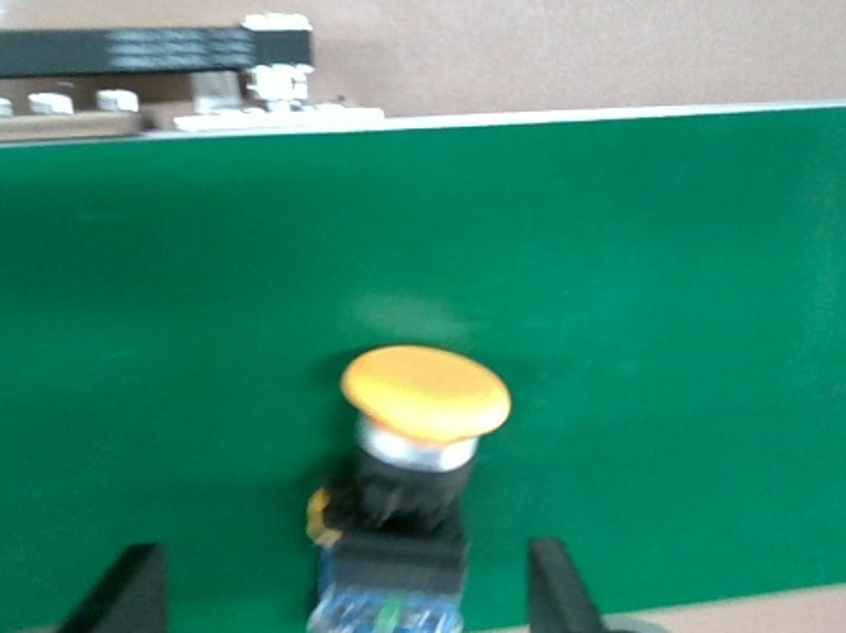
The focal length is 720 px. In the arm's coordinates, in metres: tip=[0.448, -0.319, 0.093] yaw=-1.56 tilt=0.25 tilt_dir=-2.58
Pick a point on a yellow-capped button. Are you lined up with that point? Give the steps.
Yellow-capped button: at (416, 490)
Spot straight below the gripper: (343, 526)
Error right in the picture: about 0.018 m
Error up in the picture: about 0.009 m
Picture right, in the arm's axes = (cos(yaw), sin(yaw)) = (cos(-1.56), sin(-1.56)) = (0.011, -1.000)
Picture up, in the arm's axes = (-sin(yaw), cos(yaw)) = (1.000, 0.011)
Move = error right * picture right + error up * picture up = 0.018 * (0.011, -1.000) + 0.009 * (1.000, 0.011) = (0.009, -0.018) m
Goal = tip + move = (0.448, -0.319) + (0.009, -0.018) = (0.457, -0.337) m
Length of the move = sqrt(0.009^2 + (-0.018)^2) = 0.02012 m
Lined up (within 0.02 m)? 0.02012 >= 0.02, so no
